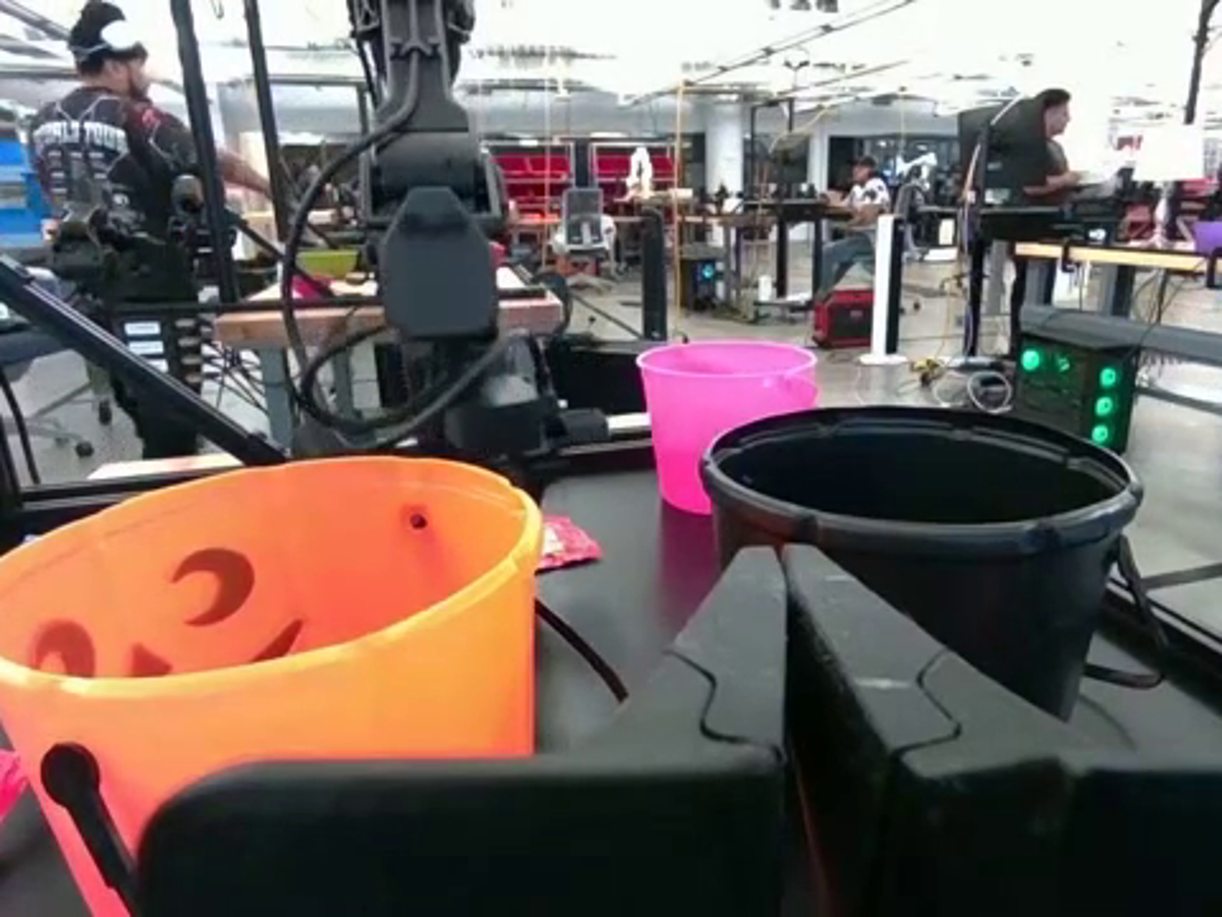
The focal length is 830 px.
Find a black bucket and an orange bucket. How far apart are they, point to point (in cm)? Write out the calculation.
Black bucket: pixel (978, 505), depth ≈ 42.4 cm
Orange bucket: pixel (276, 612), depth ≈ 36.2 cm
Difference across the image ≈ 33.1 cm
Depth difference = 42.4 - 36.2 = 6.2 cm
Straight-line distance = sqrt(difference across the image^2 + depth difference^2) = sqrt(33.1^2 + 6.2^2) = 33.7 cm
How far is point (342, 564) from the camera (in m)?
0.366
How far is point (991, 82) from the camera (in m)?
5.034
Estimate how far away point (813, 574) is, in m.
0.094
